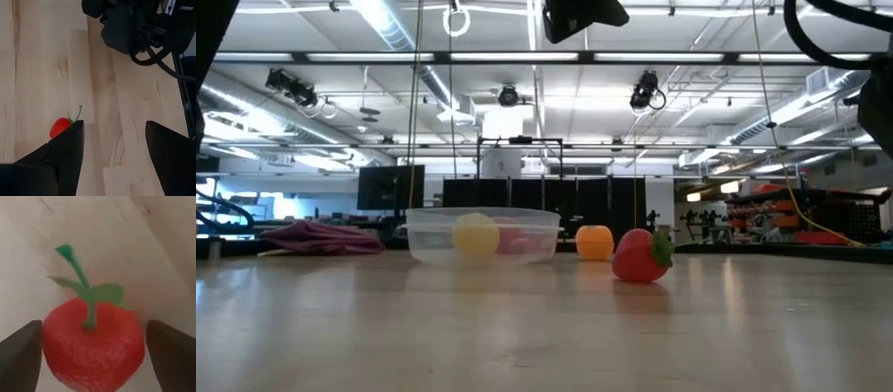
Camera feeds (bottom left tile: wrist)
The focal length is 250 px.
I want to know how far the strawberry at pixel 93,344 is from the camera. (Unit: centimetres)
9.4 centimetres.
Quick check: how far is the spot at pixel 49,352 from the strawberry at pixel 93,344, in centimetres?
1.8 centimetres.
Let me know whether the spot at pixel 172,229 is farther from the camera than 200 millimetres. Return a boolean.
False
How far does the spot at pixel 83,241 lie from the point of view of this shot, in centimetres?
10.9 centimetres.
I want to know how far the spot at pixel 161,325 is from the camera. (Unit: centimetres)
10.3 centimetres.
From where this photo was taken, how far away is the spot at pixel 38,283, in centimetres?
12.3 centimetres.
